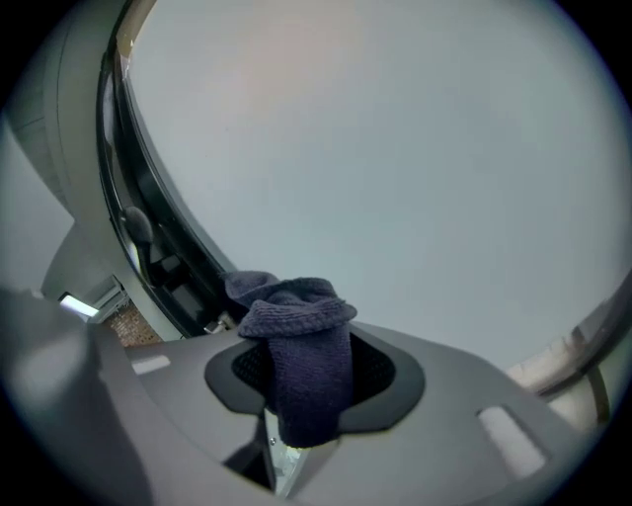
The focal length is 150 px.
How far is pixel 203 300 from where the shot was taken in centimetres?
15.1

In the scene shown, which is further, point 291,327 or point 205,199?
point 205,199

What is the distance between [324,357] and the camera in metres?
0.072

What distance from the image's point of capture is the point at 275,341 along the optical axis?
0.072 metres

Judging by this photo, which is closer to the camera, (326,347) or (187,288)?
(326,347)

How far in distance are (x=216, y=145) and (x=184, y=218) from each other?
0.085 m

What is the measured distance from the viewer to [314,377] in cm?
6.9

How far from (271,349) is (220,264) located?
101 mm

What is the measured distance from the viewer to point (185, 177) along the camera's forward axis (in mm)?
108

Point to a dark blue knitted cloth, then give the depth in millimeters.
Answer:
(297,341), 74 millimeters

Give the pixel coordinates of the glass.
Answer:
(395, 149)

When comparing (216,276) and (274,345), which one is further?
(216,276)

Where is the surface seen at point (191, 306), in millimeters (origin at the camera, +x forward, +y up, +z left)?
(156, -77, 167)

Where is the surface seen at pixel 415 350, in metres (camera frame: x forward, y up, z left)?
(0.059, -0.052, -0.051)

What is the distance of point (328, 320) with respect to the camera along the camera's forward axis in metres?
0.076

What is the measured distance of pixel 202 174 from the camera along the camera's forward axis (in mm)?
99

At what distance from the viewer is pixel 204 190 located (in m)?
0.106

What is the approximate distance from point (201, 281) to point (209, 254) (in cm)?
3.9

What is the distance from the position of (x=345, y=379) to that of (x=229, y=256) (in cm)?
13.8
